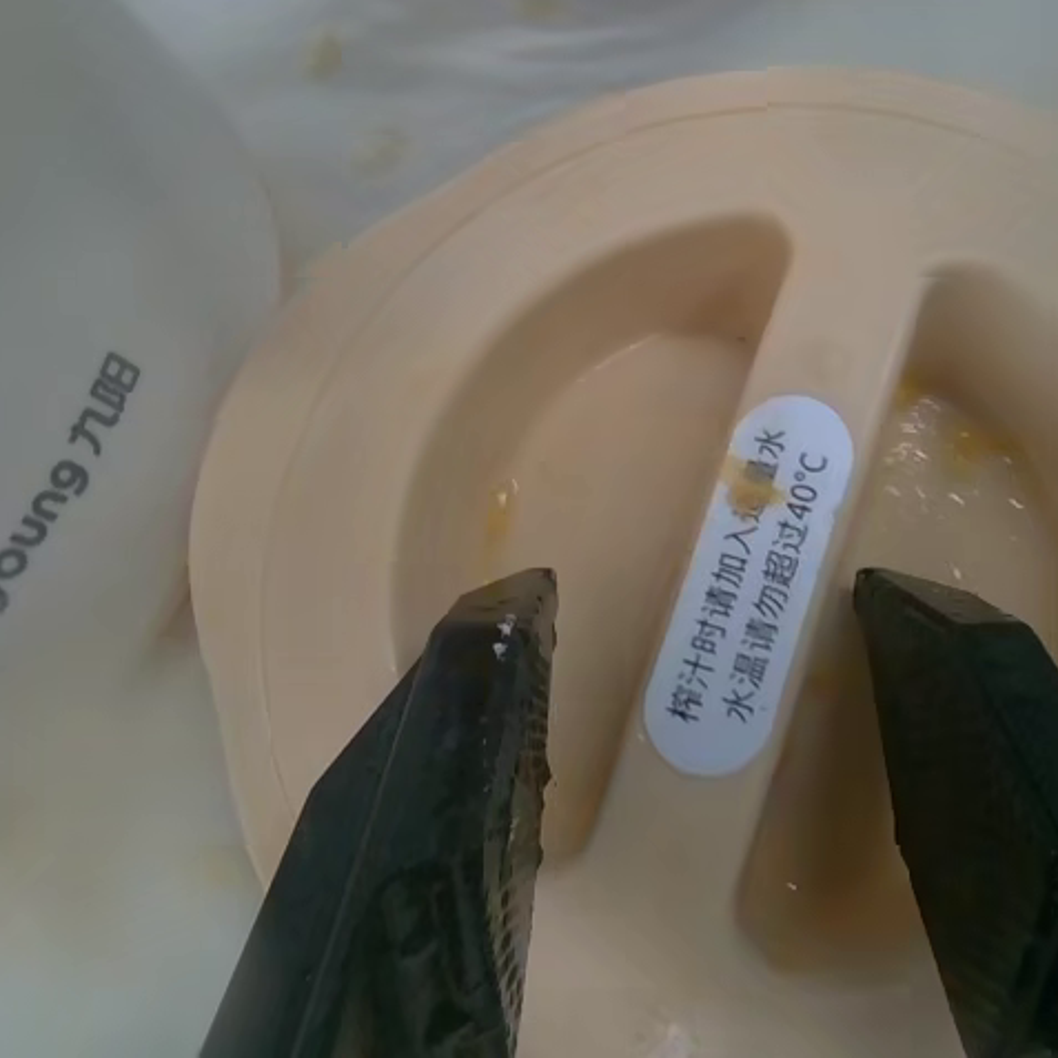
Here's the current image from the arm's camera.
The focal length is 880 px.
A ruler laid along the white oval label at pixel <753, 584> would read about 4.0 centimetres.
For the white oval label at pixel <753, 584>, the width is 1.2 centimetres.
